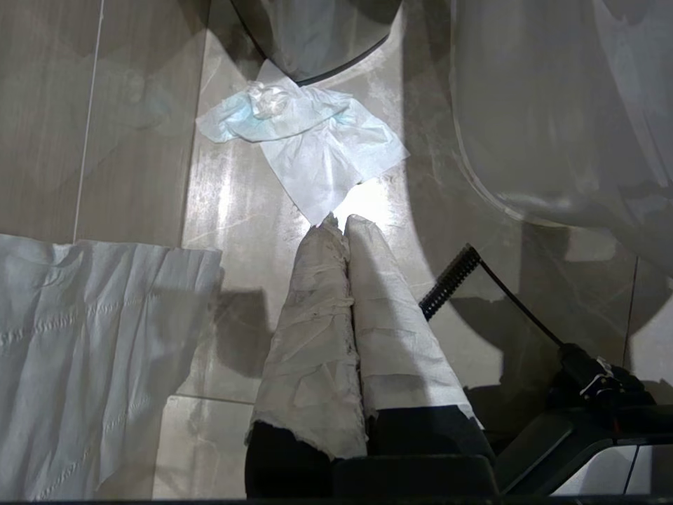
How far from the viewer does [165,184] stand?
1.706ft

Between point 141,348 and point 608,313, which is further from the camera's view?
point 608,313

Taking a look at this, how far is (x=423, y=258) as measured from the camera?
626 millimetres

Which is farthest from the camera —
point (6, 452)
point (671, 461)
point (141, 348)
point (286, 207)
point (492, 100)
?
point (286, 207)

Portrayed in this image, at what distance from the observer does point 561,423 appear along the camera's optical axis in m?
0.423

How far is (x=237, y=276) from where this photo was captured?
59.7cm

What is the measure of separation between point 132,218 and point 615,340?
0.633m

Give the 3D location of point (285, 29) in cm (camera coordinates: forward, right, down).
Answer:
(48.2, -5.5, -23.8)

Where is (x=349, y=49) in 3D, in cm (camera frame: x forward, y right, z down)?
(57.8, 1.5, -25.7)

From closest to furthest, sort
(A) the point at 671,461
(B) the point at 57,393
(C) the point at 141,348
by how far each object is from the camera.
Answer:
(B) the point at 57,393, (C) the point at 141,348, (A) the point at 671,461

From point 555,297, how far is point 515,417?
0.171 m

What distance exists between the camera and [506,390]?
24.64 inches

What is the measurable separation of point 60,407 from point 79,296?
0.116ft

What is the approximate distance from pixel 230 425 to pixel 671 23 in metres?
0.596

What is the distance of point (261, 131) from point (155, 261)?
435 mm

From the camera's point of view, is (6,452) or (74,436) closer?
(6,452)

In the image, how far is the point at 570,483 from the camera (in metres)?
0.374

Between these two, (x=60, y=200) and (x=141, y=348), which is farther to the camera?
(x=60, y=200)

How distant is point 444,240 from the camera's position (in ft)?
2.067

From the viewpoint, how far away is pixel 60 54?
0.290m

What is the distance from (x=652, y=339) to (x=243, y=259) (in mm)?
563

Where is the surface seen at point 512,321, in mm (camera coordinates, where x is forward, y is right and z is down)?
(630, 235, 93)

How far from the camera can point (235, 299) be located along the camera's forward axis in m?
0.594
